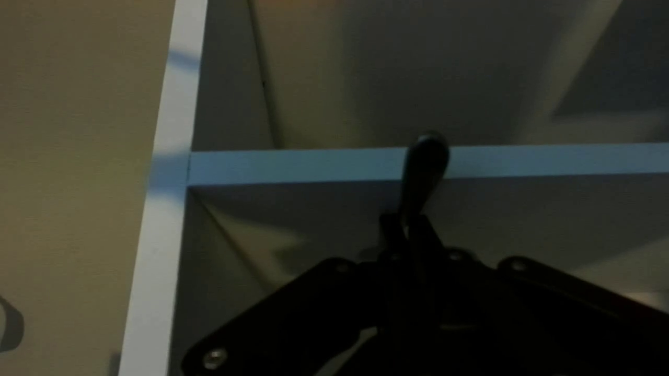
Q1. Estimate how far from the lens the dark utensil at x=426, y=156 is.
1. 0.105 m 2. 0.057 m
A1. 1

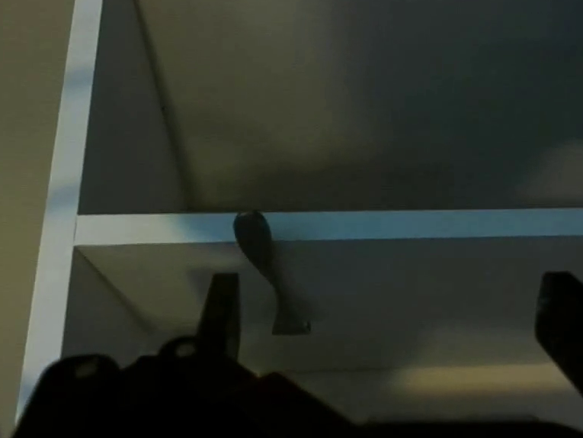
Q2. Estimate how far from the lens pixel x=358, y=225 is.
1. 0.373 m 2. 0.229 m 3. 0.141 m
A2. 2

